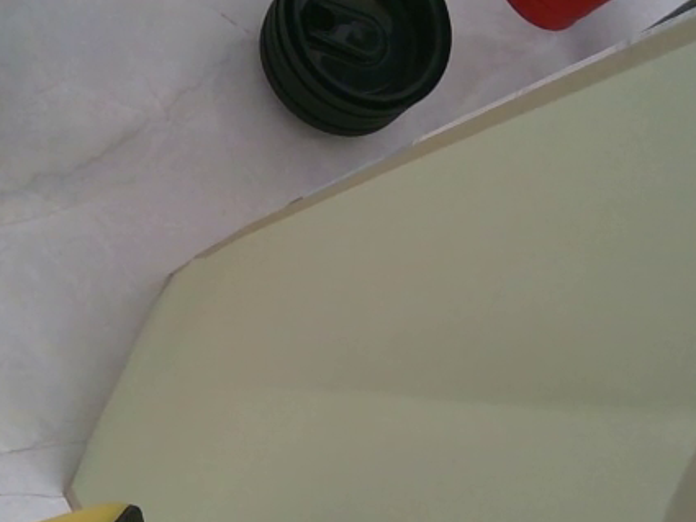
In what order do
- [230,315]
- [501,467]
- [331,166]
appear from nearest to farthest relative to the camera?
[501,467] → [230,315] → [331,166]

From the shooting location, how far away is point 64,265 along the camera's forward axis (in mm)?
283

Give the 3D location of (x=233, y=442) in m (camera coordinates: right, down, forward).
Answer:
(-0.024, 0.038, 0.130)

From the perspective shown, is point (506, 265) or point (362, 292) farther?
point (362, 292)

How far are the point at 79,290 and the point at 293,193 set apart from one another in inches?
4.77

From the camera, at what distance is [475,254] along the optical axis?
9.3 centimetres

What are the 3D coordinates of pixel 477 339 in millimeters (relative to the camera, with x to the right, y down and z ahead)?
(17, 10, 84)

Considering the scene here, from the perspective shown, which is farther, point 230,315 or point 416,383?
point 230,315

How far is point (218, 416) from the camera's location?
145 mm

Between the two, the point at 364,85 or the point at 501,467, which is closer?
the point at 501,467

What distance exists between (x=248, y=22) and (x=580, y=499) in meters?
0.336

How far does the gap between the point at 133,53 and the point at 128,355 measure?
149 mm

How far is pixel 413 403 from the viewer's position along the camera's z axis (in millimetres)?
88

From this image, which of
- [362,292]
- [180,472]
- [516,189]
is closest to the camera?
[516,189]

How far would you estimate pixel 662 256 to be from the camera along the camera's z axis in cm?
6.7

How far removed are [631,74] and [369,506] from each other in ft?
0.214

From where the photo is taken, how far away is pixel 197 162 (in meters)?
0.322

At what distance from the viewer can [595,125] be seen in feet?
0.282

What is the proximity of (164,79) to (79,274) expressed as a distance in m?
0.108

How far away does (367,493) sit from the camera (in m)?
0.085

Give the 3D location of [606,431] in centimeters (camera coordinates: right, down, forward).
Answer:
(2.5, 1.6, 6.2)

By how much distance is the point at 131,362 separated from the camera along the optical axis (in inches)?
10.70

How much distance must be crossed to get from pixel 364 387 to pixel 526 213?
0.035m
